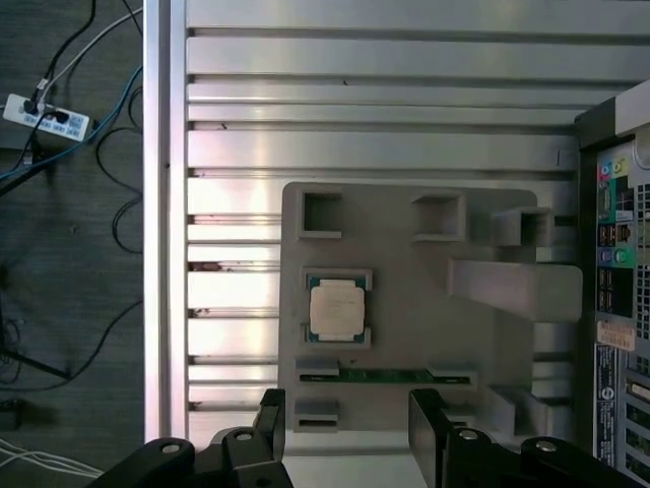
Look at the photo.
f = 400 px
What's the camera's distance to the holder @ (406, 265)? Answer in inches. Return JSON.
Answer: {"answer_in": 13.3}
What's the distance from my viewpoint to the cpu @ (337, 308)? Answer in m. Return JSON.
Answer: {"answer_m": 0.322}
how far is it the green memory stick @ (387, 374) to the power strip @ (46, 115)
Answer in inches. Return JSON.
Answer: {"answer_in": 48.7}
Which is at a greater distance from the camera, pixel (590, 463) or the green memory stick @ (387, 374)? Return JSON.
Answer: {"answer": "green memory stick @ (387, 374)"}
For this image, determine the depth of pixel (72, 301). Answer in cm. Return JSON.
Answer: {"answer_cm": 114.8}
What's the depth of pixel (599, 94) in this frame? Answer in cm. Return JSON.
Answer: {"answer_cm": 34.8}
